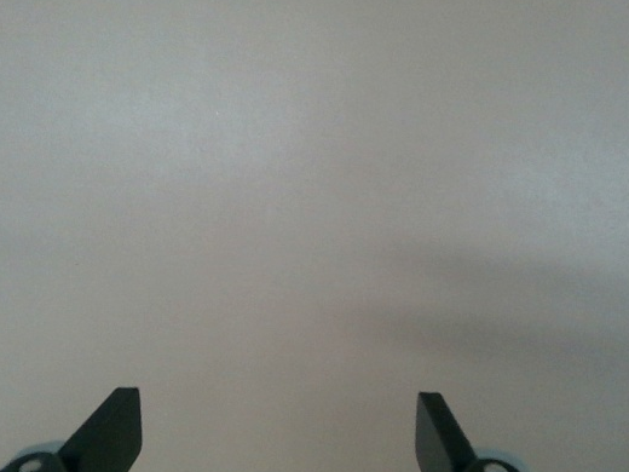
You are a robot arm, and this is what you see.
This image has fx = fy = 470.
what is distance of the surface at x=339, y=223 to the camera It's roughly 59.4 cm from the lens.
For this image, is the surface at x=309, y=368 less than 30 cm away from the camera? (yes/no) no
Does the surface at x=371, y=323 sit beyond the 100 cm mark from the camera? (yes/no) no
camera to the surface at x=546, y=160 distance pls I'd say 57.9 cm.
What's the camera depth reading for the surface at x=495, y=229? Approximately 58.9 cm.
